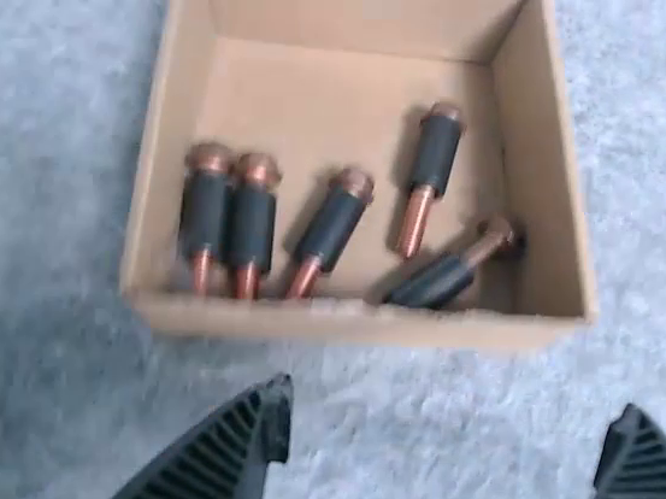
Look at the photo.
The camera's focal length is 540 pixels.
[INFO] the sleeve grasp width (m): 0.017
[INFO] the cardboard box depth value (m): 0.178
